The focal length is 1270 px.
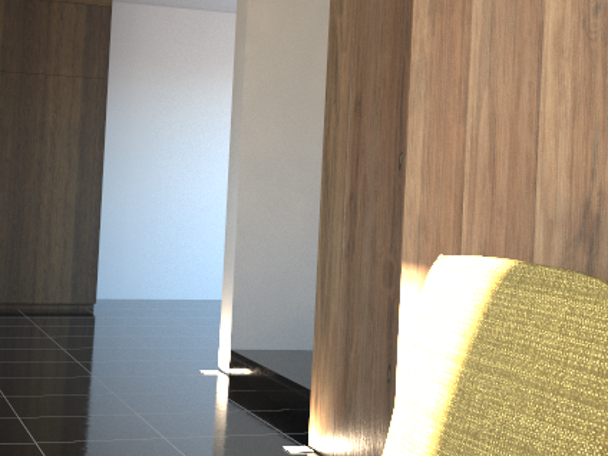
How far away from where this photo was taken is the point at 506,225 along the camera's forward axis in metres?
2.43

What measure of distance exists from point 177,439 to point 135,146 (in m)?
6.19

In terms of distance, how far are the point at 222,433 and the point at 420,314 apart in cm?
393

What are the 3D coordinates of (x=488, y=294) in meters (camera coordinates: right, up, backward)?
(0.29, -0.10, -1.96)

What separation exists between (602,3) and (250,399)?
5.01 meters

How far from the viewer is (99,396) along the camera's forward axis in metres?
6.82

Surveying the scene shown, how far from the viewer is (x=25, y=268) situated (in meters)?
10.6

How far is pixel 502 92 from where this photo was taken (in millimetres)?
2459

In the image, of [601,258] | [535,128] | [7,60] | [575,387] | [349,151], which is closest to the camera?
[575,387]

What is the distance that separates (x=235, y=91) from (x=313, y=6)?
698 millimetres

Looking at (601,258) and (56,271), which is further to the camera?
(56,271)

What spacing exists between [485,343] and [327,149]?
3.77 metres

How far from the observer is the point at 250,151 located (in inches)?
300

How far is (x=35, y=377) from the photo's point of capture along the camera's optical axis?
7.32 meters

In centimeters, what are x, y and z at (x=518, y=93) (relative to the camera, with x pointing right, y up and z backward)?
(41, 26, -240)

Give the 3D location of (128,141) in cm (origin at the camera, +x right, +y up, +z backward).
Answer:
(-160, 80, -1168)

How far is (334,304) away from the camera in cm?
551

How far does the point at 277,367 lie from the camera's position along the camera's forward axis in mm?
7020

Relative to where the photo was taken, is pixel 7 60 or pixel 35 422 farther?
pixel 7 60

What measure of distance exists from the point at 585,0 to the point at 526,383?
0.75m

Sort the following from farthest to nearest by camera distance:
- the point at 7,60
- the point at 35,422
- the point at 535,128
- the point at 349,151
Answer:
the point at 7,60, the point at 35,422, the point at 349,151, the point at 535,128

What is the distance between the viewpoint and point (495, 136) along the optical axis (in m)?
2.48

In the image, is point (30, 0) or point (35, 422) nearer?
point (35, 422)
